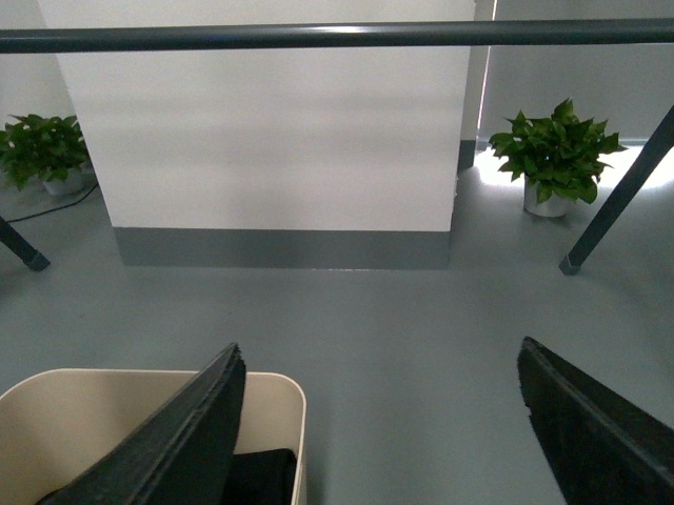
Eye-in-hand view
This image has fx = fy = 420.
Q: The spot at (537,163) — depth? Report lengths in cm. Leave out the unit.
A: 132.7
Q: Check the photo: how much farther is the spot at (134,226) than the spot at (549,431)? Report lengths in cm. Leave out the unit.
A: 100.8
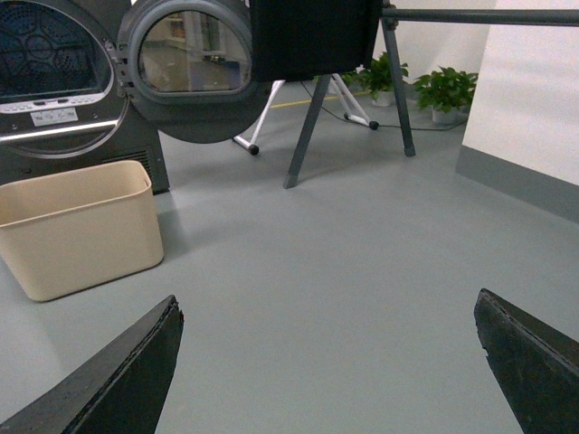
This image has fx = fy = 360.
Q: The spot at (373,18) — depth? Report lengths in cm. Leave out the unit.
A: 124.1
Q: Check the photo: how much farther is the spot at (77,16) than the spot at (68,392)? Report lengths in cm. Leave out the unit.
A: 89.9
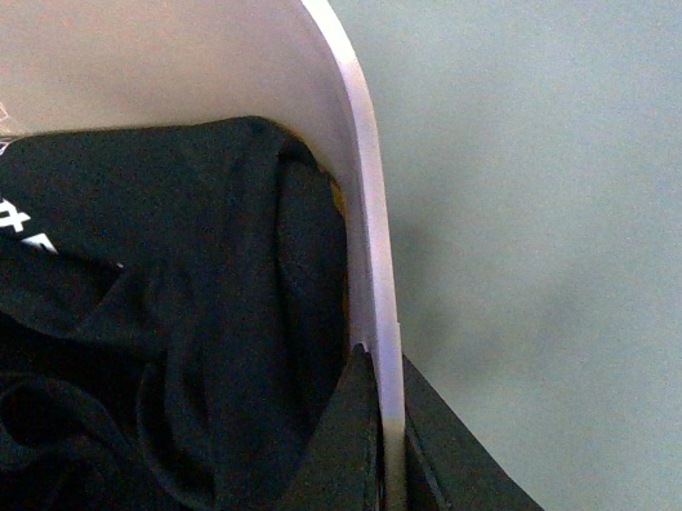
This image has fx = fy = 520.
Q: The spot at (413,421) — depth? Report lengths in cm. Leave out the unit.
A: 7.8
